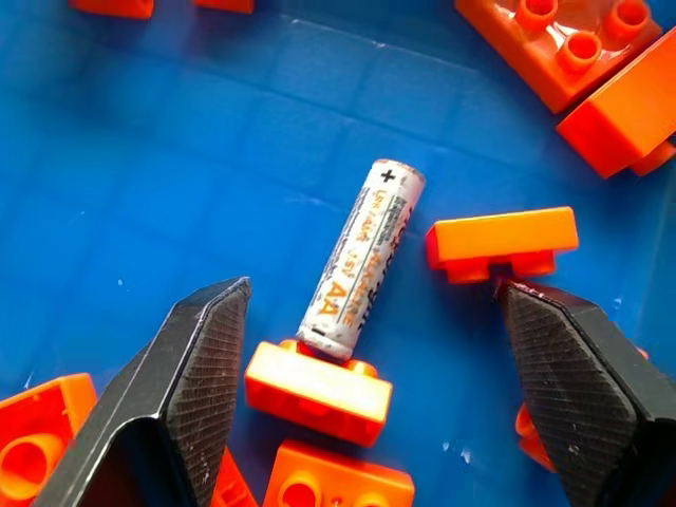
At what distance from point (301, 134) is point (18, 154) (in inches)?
3.56

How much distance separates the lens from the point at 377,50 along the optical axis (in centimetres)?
13.2

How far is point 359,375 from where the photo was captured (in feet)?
0.318

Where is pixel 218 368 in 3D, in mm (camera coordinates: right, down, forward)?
(-21, 21, 78)

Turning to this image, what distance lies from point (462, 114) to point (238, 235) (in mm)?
76

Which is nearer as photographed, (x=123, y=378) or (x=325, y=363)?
(x=123, y=378)

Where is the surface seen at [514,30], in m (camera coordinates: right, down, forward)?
(0.051, -0.063, 0.116)

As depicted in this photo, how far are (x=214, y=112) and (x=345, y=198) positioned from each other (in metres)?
0.051

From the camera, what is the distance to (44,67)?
0.451 feet

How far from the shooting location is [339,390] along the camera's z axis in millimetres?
94

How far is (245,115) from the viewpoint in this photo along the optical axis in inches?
5.13

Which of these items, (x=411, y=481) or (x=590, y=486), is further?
(x=411, y=481)

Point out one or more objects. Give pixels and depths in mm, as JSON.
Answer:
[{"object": "AA battery", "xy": [361, 259], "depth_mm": 102}]

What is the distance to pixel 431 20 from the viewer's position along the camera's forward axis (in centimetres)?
13.2

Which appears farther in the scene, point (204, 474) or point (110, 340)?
point (110, 340)

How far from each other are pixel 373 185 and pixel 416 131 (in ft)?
0.102

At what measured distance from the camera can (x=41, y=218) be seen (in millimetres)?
126

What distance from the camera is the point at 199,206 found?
125mm
